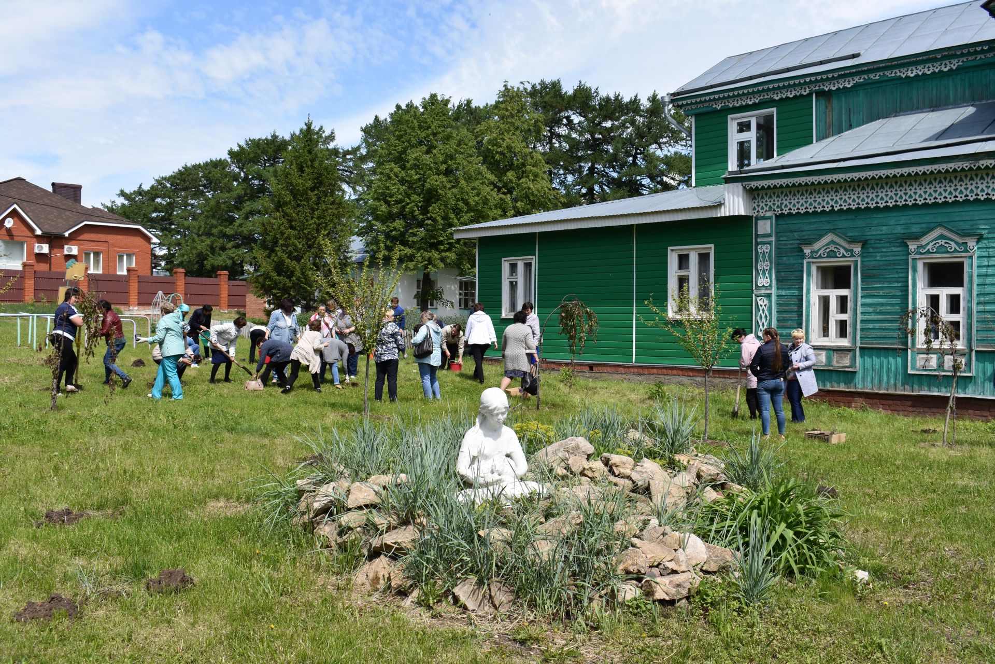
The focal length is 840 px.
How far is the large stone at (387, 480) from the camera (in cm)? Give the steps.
Endpoints: (367, 481), (408, 479)
Actual size ≈ 32.6 cm
Size in pixels = √((408 - 367)² + (481 - 479)²) = 41 px
Distance = focal length · actual size / size in pixels = 840 · 32.6 / 41 = 667.9 cm
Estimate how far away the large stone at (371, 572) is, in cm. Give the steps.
Endpoints: (355, 575), (389, 575)
Actual size ≈ 23.4 cm
Size in pixels = 389 - 355 = 34 px
Distance = focal length · actual size / size in pixels = 840 · 23.4 / 34 = 578.1 cm
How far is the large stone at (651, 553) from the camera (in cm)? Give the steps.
Endpoints: (631, 543), (674, 552)
Actual size ≈ 29.7 cm
Size in pixels = √((674 - 631)² + (552 - 543)²) = 44 px
Distance = focal length · actual size / size in pixels = 840 · 29.7 / 44 = 567.0 cm
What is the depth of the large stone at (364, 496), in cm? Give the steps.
Endpoints: (346, 501), (381, 501)
Actual size ≈ 26.6 cm
Size in pixels = 381 - 346 = 35 px
Distance = focal length · actual size / size in pixels = 840 · 26.6 / 35 = 638.4 cm
